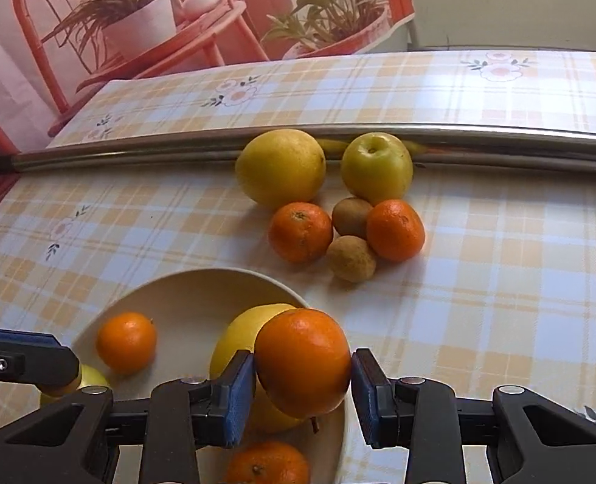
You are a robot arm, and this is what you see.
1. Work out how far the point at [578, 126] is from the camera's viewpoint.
Its depth is about 0.289 metres.
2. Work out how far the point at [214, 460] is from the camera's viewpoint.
Its depth is about 0.214 metres.
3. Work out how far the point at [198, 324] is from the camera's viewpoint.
Its depth is about 0.276 metres.
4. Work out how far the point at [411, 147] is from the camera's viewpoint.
Its depth is about 0.301 metres.
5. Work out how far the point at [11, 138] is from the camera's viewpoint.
Its depth is about 0.676 metres.
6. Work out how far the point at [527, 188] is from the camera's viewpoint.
Its depth is about 0.268 metres.
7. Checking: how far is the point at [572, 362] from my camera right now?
Around 0.191 metres.
